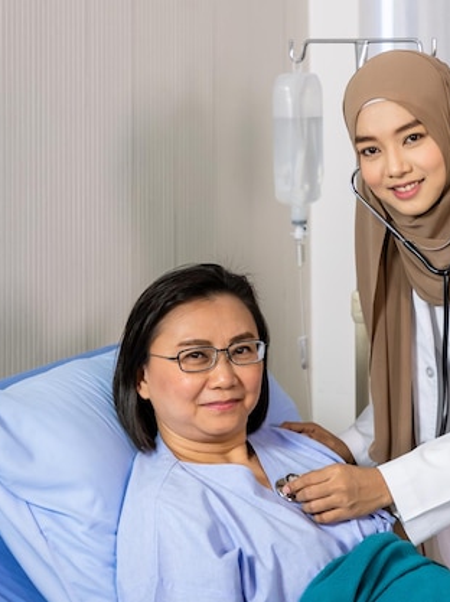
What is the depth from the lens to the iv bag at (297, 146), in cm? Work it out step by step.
Opposite edges: (297, 70), (297, 222)
Physical span across the line of sight: about 36.8 cm
Span in the image = 222 - 70 = 152 px
Focal length: about 1020 px
Distance = focal length * physical span / span in the image = 1020 * 36.8 / 152 = 246.9 cm
